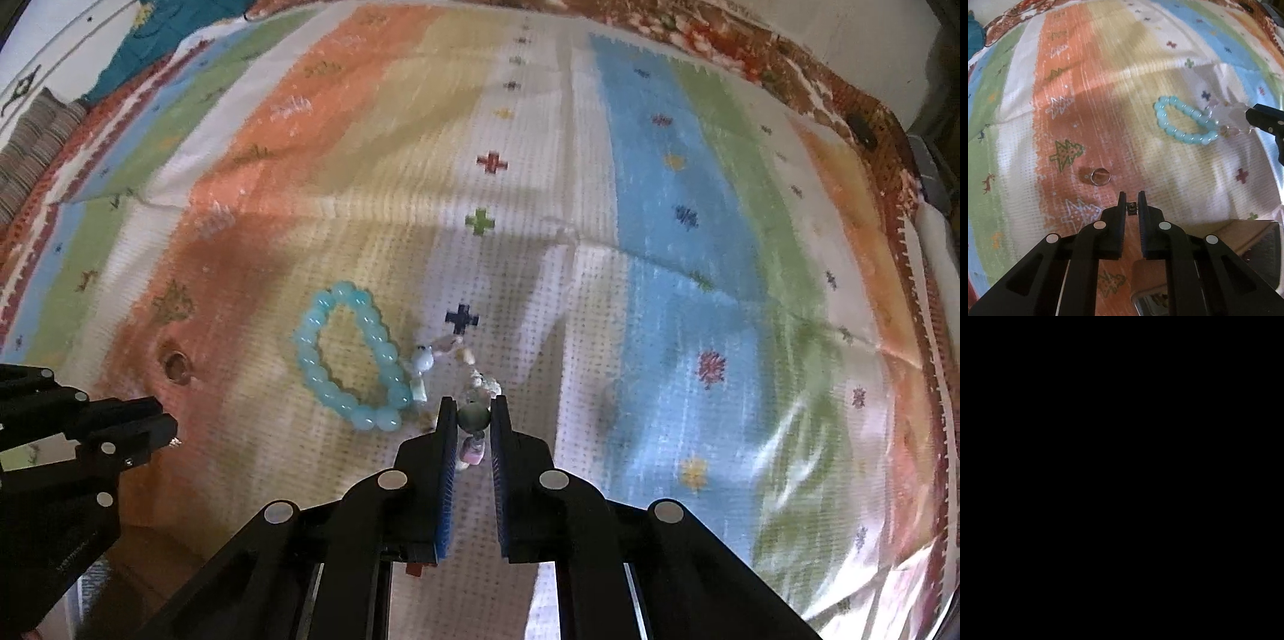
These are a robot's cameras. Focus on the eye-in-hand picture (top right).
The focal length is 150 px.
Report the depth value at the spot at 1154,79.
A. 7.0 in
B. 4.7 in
A
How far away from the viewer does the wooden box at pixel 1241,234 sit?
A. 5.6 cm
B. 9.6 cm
B
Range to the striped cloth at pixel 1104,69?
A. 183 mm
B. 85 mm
A
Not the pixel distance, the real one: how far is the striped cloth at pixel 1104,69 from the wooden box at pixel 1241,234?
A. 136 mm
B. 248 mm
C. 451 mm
B
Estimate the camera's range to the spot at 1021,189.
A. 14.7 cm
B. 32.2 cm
A
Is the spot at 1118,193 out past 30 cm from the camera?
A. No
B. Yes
A
